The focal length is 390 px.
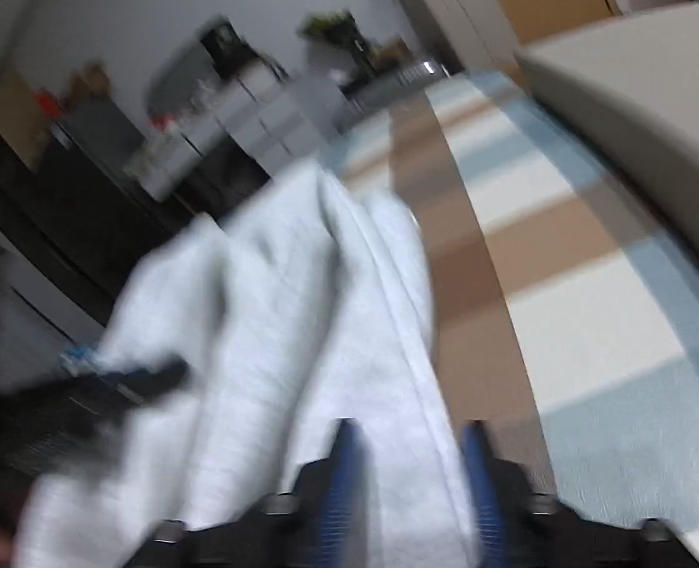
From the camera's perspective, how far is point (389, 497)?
111 millimetres

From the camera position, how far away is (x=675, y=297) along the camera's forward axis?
0.391 feet

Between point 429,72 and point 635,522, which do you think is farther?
point 429,72

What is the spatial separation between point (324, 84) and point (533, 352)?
199.6cm

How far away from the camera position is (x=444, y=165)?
0.309 m

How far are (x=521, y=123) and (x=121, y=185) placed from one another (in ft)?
6.656

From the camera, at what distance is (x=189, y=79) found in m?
1.713

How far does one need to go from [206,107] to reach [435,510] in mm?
1822

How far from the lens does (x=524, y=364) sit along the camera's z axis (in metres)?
0.145

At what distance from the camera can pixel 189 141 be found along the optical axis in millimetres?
1634

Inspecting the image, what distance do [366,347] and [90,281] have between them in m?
2.602

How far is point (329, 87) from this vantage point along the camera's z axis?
1824 mm

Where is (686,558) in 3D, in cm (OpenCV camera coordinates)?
(6.4, 5.2, 3.8)

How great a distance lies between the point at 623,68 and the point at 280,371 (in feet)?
0.880

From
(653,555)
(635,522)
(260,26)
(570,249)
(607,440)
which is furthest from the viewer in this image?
(260,26)

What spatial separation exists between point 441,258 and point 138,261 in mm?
2228

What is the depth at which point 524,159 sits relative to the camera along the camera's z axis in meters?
0.247

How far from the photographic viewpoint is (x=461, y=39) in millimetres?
1290

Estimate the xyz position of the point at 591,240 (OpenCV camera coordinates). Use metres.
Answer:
(0.119, -0.025, 0.165)

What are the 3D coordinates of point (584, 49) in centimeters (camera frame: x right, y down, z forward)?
(16.8, -19.0, 21.7)

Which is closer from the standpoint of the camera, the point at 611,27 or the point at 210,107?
the point at 611,27

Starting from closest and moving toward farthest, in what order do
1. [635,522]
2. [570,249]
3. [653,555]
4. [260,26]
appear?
[653,555]
[635,522]
[570,249]
[260,26]
